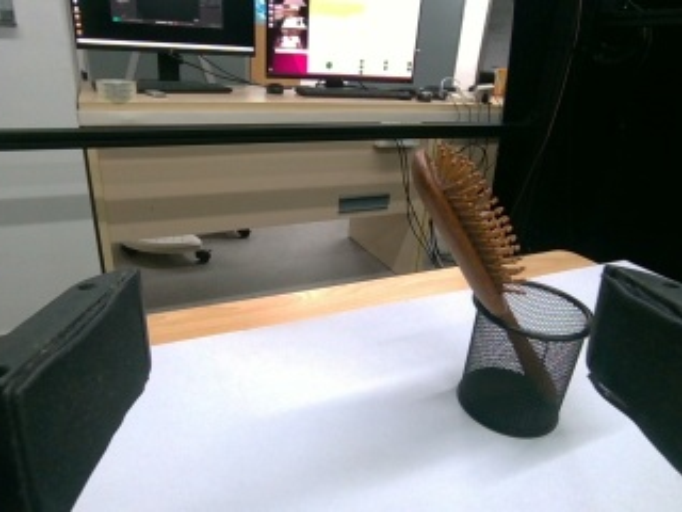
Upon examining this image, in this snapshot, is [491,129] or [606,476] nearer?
[606,476]

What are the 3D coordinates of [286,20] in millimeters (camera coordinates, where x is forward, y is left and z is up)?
(1645, 198, 849)

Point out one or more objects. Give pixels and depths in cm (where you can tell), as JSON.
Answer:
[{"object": "black mesh cup", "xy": [521, 357]}, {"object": "brown wooden hairbrush", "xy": [469, 214], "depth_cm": 30.6}]

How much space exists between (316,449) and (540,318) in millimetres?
216

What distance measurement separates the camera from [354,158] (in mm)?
1617

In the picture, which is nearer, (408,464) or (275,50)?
(408,464)

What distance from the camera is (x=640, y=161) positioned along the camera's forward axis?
146.3 centimetres

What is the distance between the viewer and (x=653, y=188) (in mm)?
1439

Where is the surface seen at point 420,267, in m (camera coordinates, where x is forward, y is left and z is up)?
(1.958, -0.331, -0.049)

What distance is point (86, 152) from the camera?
124.2 cm

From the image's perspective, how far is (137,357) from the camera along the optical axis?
0.084 meters

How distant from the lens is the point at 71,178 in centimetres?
123.4

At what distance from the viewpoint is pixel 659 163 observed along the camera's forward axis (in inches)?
55.62

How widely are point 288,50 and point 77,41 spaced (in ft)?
2.327

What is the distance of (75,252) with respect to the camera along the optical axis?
1308 mm

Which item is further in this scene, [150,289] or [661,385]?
[150,289]

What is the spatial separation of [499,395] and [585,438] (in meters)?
0.081

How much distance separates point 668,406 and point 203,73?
1976 mm
